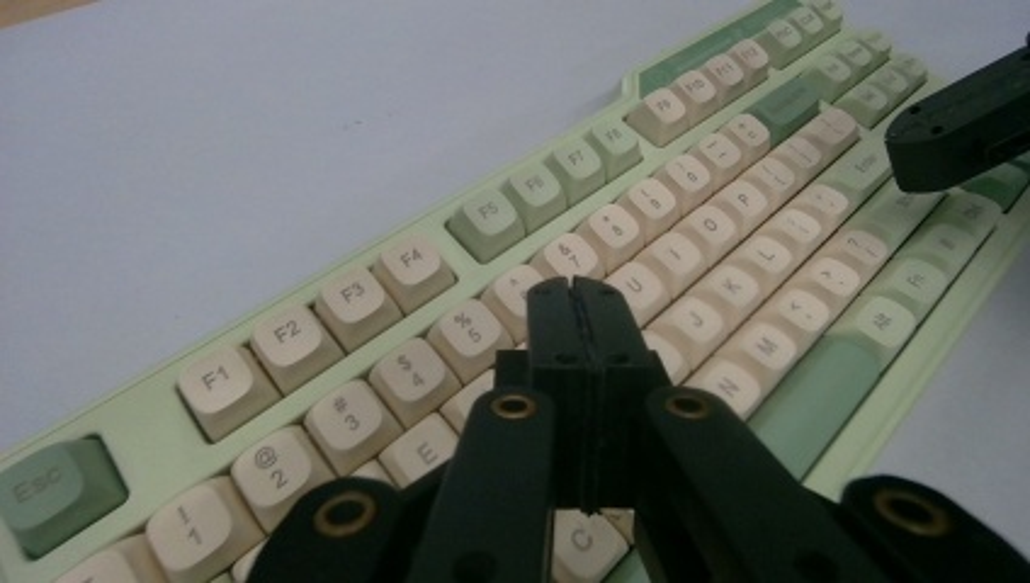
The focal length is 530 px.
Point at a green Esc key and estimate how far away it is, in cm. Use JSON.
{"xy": [61, 489], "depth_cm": 11.1}
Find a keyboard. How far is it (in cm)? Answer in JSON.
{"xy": [712, 200], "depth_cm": 18.0}
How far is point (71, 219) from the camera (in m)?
0.200
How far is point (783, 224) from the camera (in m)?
0.176
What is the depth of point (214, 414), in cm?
12.3
